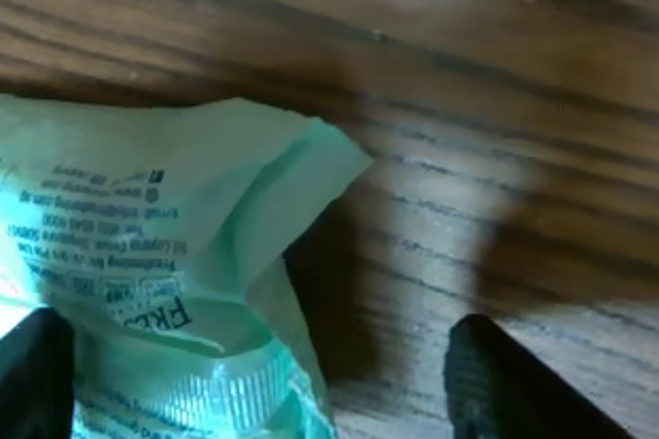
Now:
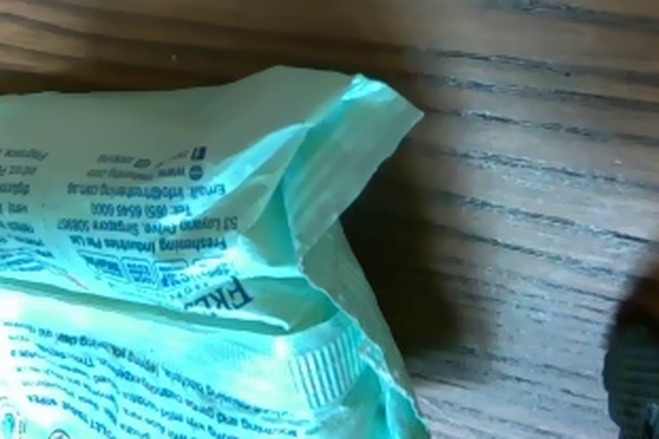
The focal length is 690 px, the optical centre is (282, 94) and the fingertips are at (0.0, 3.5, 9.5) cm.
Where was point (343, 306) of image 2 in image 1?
[278, 335]
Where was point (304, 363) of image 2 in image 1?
[233, 386]
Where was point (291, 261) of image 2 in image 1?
[234, 289]
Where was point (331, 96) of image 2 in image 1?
[288, 135]
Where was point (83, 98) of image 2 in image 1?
[41, 106]
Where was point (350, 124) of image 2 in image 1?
[303, 164]
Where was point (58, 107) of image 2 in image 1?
[14, 112]
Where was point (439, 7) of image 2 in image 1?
[395, 60]
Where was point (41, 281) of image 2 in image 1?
out of view
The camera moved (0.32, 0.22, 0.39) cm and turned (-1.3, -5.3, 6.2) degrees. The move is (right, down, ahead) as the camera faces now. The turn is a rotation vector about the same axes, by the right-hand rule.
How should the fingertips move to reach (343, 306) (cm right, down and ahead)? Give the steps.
In image 1: (278, 335)
Lens distortion: small
Without the rotation = (278, 335) rotated by (1.3, 5.3, -6.2) degrees = (367, 314)
Disparity in x = 367 - 343 = 24 px
Pixels from centre = 367 - 282 = 85 px
Depth = (focal length * move right - pixels from centre * move ahead) / disparity = (690 * 0.32 - 85 * 0.39) / 24 = (220.8 - 33.15) / 24 = 187.65 / 24 = 7.8 cm
Right of the camera = (x - centre x) * depth / focal length = (343 - 282) * 7.8 / 690 = 0.7 cm
Down from the camera = (y - centre y) * depth / focal length = (306 - 94) * 7.8 / 690 = 2.4 cm
Offset = (right, down, depth) - fingertips = (0.7, 2.4, 7.8) - (0.0, 3.5, 9.5) = (0.7, -1.1, -1.7) cm
If I closed now, would that point be between the fingertips? maybe
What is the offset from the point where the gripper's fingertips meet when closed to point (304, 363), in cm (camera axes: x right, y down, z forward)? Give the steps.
In image 1: (233, 386)
Lens distortion: small
Without the rotation = (233, 386) rotated by (1.3, 5.3, -6.2) degrees = (328, 368)
Disparity in x = 328 - 304 = 24 px
Pixels from centre = 328 - 282 = 46 px
Depth = (focal length * move right - pixels from centre * move ahead) / disparity = (690 * 0.32 - 46 * 0.39) / 24 = (220.8 - 17.94) / 24 = 202.86 / 24 = 8.5 cm
Right of the camera = (x - centre x) * depth / focal length = (304 - 282) * 8.5 / 690 = 0.3 cm
Down from the camera = (y - centre y) * depth / focal length = (363 - 94) * 8.5 / 690 = 3.3 cm
Offset = (right, down, depth) - fingertips = (0.3, 3.3, 8.5) - (0.0, 3.5, 9.5) = (0.3, -0.2, -1.0) cm
If I closed now, would that point be between the fingertips? yes
